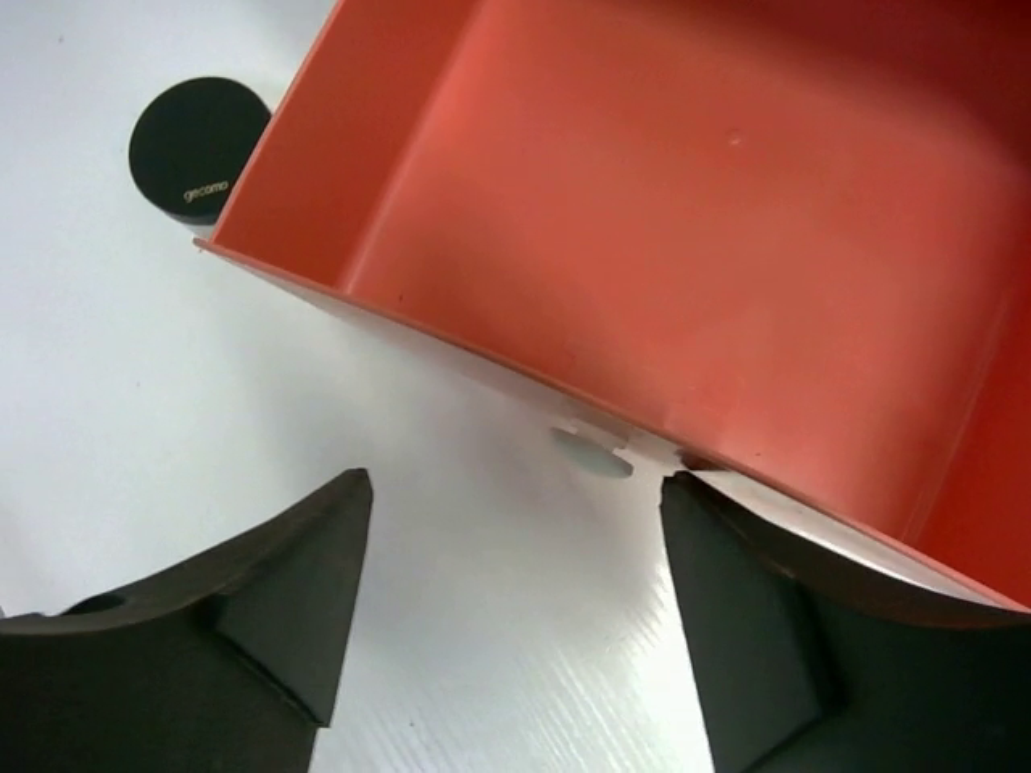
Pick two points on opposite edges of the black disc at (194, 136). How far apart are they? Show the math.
Real span ≈ 6.2 cm
Edge pixels: (157, 206), (225, 79)
Span in pixels = √((225 - 157)² + (206 - 79)²) = 144 px
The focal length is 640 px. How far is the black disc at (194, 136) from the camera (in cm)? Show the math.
Distance from the camera = focal length × real span / span in pixels = 640 × 6.2 / 144 = 27.6 cm
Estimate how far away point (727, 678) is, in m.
0.10
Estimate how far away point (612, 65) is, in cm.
19.4
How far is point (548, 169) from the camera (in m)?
0.19
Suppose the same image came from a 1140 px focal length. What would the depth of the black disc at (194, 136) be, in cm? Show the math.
Distance from the camera = focal length × real span / span in pixels = 1140 × 6.2 / 144 = 49.1 cm
